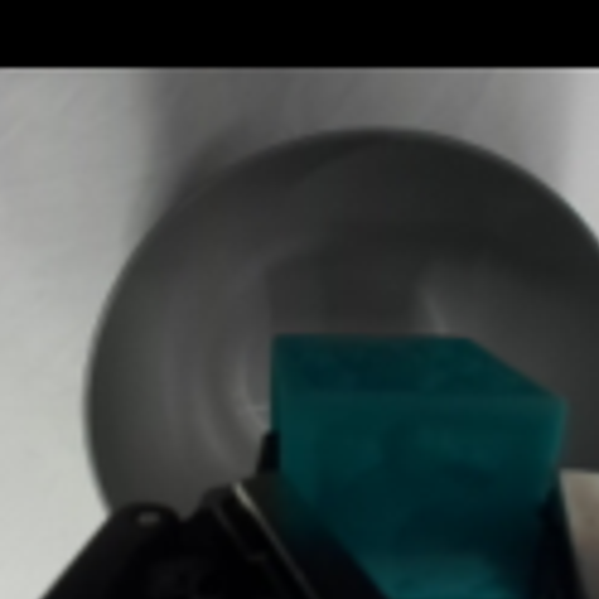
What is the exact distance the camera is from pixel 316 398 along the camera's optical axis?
11.0 centimetres

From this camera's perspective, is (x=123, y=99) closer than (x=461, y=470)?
No

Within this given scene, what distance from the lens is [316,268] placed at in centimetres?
23.6

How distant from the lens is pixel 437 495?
0.11 meters

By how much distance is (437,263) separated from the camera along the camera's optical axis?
236 mm

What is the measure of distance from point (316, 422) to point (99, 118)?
167 millimetres

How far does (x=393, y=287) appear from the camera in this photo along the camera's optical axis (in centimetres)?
23.9

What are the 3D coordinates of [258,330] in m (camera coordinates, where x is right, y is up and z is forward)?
(-0.017, -0.013, 0.236)

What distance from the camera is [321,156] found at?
0.628 ft

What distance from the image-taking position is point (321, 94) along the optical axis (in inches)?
9.10

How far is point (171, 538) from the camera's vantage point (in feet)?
0.33

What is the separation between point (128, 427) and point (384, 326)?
10.9 cm

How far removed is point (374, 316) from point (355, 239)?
0.104ft

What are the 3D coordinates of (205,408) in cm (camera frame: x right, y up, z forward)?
(-3.9, -4.5, 23.4)

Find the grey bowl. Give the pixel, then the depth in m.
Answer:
(200, 340), 0.232 m

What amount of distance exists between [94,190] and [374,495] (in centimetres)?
17.0

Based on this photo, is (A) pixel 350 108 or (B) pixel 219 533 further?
(A) pixel 350 108

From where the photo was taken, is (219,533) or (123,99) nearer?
(219,533)

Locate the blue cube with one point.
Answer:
(413, 466)
